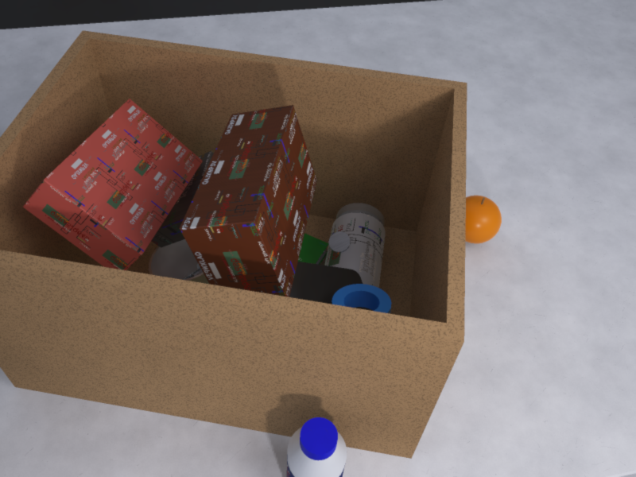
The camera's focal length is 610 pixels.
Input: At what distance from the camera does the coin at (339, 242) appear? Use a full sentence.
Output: Seen from the camera, the coin at (339, 242) lies at a depth of 64.8 cm.
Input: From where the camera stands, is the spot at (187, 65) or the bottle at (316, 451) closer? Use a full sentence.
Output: Looking at the spot at (187, 65) and the bottle at (316, 451), the camera sits closer to the bottle at (316, 451).
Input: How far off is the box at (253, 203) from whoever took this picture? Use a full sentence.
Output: In this image, the depth of the box at (253, 203) is roughly 44.9 cm.
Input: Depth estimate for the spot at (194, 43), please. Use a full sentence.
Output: The distance from the camera to the spot at (194, 43) comes out to 101.4 cm.
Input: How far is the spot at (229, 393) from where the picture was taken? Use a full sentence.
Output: Seen from the camera, the spot at (229, 393) lies at a depth of 53.8 cm.
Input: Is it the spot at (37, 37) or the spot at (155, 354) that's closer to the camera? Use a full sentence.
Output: When the spot at (37, 37) and the spot at (155, 354) are compared by distance to the camera, the closer is the spot at (155, 354).
